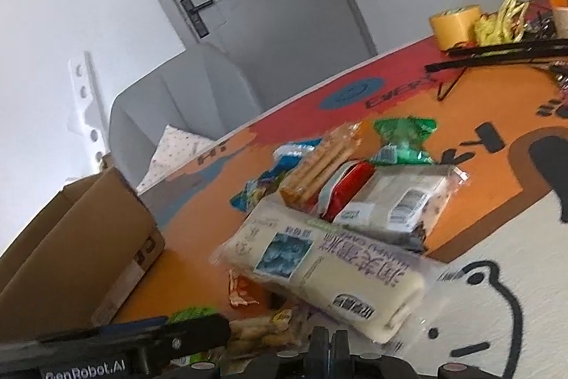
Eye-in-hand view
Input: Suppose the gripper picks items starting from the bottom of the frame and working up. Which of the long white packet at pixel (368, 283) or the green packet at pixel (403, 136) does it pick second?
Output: The green packet.
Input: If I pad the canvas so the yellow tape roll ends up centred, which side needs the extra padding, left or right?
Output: Right.
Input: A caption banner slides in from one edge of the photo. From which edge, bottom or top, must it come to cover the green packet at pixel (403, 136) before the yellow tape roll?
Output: Bottom.
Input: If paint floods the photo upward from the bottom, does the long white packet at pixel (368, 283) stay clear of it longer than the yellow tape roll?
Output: No.
